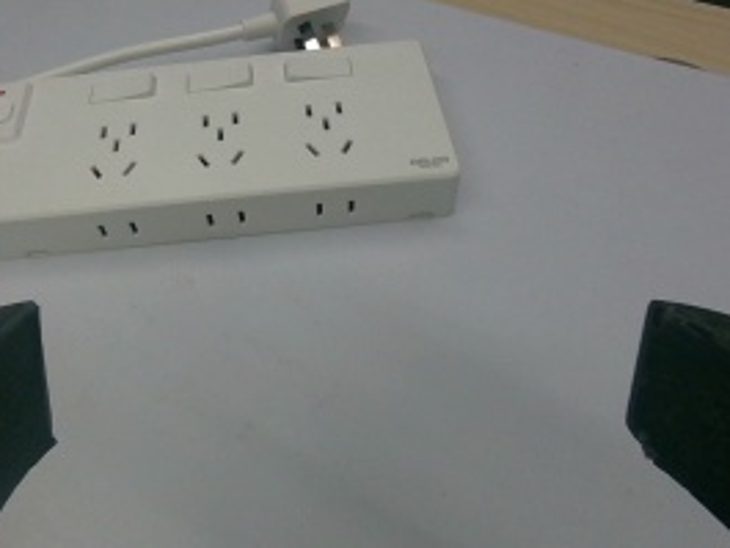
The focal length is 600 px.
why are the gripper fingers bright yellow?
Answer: they aren't yellow, the gripper fingers are a very dark, blackish green.
If I'm looking through this camera, how far away is point <26, 114>, in mm?
Answer: 248mm.
Estimate how far from the lens point <9, 130> is. Measure in mm.
Answer: Close to 239mm.
camera to the plug at <309, 9> distance pls
Measure in mm.
Answer: Roughly 284mm.
What depth does the camera see the power strip at <202, 141> at, in mm?
Answer: Maybe 241mm.
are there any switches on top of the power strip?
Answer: yes, there are switches along the top of it.
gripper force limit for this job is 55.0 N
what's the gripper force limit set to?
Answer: 55.0 N
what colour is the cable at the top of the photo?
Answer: the cable is white.
